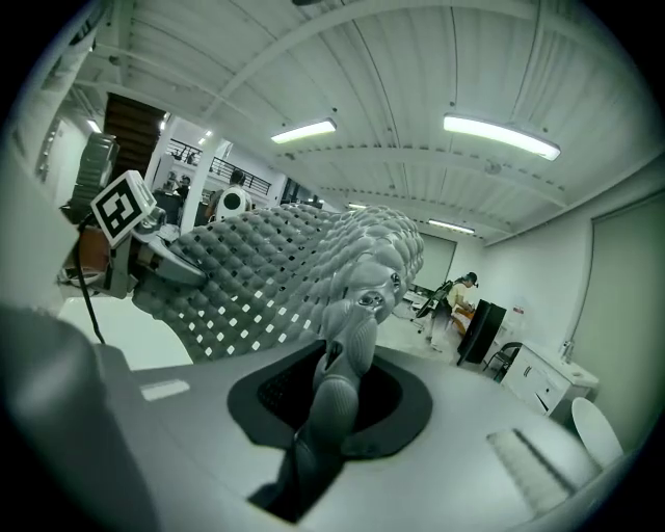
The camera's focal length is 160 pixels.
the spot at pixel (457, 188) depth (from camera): 7.6 feet
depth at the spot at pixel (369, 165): 9.0 feet
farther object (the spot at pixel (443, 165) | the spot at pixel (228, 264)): the spot at pixel (443, 165)
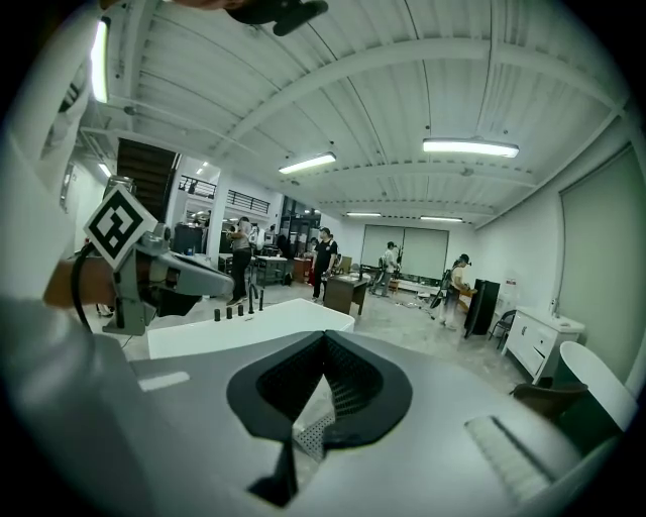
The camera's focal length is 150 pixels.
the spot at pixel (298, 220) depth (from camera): 16.6 feet
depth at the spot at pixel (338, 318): 4.4 feet
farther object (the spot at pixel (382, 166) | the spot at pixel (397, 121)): the spot at pixel (382, 166)
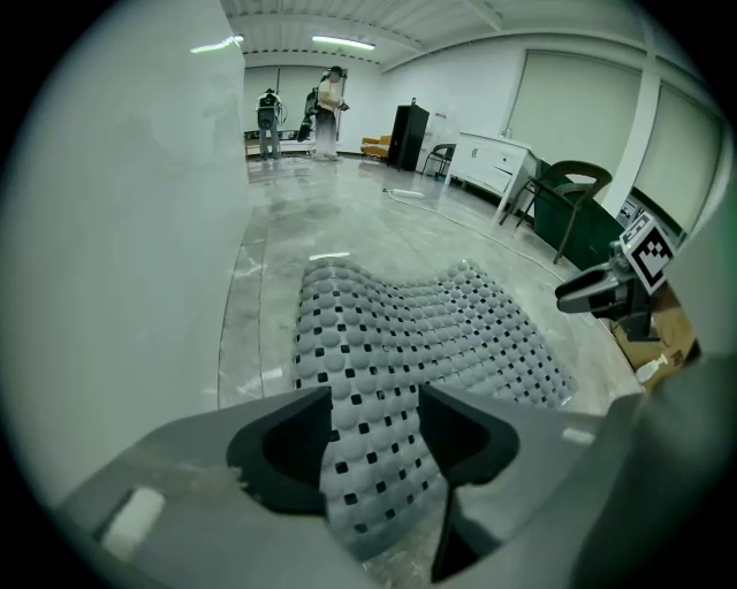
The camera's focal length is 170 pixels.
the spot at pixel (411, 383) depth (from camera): 0.6 feet
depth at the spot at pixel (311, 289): 0.8 feet
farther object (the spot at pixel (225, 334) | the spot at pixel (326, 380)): the spot at pixel (225, 334)
